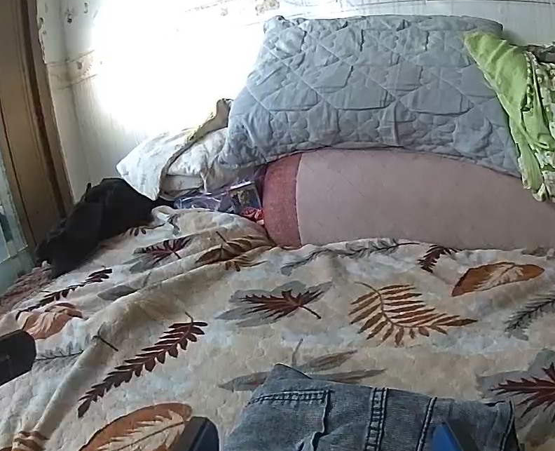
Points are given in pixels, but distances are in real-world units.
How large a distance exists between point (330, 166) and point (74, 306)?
21.11 inches

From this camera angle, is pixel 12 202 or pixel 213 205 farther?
pixel 12 202

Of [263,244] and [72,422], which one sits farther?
[263,244]

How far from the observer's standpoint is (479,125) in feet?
2.190

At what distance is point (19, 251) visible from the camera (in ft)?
4.110

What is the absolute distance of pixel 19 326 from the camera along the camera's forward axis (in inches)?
26.06

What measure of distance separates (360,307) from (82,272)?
0.604 metres

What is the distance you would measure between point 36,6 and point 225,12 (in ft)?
2.433

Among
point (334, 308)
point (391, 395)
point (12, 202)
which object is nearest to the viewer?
point (391, 395)

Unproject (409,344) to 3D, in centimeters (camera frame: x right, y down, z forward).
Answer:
(15.2, 13.5, 46.7)

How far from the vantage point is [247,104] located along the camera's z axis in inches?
34.40

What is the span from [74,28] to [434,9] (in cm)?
117.1

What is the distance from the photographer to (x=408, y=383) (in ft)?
1.344

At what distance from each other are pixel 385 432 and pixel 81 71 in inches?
58.91

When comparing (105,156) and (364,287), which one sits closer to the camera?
(364,287)

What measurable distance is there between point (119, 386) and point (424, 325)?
1.248ft

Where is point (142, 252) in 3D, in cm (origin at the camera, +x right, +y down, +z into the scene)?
(-27.9, 4.9, 86.4)

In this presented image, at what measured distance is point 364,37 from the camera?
0.857 meters

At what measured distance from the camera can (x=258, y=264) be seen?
0.773m

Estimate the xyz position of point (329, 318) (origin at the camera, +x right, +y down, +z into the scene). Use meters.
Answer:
(0.068, 0.122, 0.558)

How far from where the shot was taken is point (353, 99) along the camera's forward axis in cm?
76.9

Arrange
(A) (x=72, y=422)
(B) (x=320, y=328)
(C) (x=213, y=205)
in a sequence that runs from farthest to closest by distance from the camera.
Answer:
1. (C) (x=213, y=205)
2. (B) (x=320, y=328)
3. (A) (x=72, y=422)

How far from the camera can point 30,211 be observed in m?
1.294
